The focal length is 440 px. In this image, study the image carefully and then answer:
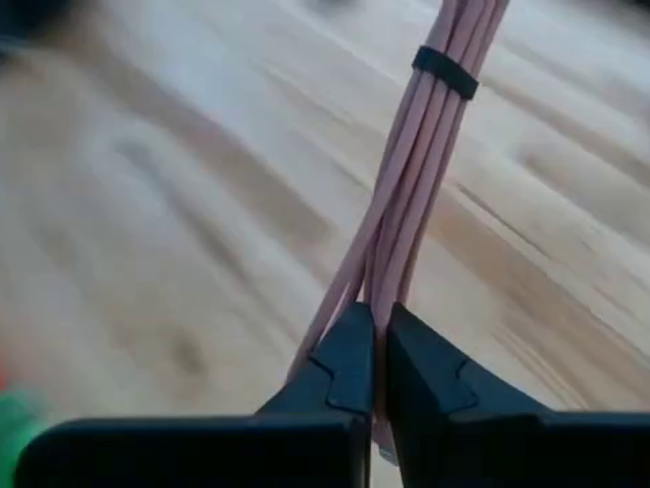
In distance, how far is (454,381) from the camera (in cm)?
6.5

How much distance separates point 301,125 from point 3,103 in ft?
1.142

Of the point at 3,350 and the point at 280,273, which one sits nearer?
the point at 280,273

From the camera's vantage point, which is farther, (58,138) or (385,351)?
(58,138)

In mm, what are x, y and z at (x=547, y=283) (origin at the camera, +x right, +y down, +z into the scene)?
(159, 28, 306)

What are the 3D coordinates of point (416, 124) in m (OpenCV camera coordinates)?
(0.021, -0.027, 0.100)

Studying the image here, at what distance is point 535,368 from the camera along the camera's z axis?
0.290 metres

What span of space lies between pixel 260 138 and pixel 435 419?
1.207ft

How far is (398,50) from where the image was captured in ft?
1.319

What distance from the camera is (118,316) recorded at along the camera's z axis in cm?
36.8

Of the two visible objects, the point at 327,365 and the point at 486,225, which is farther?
the point at 486,225

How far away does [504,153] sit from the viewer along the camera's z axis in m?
0.346

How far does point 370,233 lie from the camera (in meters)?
0.103

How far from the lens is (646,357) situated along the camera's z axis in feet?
0.910

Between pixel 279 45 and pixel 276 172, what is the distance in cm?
14.4

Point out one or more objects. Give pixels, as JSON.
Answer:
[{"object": "bundled pink cable", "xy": [419, 176]}]

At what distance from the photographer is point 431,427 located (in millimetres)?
62

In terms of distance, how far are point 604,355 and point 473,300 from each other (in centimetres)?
9.1
